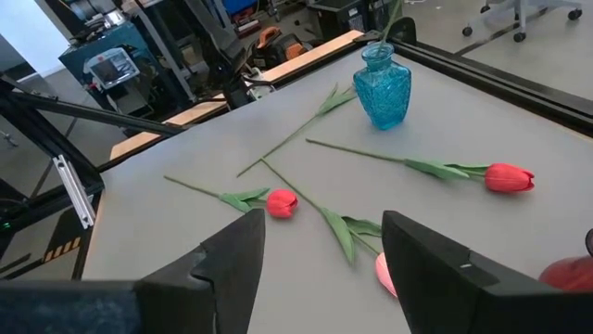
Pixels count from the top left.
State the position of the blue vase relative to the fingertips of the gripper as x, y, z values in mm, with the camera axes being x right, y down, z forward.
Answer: 114, -149, 324
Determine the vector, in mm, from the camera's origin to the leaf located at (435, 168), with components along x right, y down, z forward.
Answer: 176, -1, 381
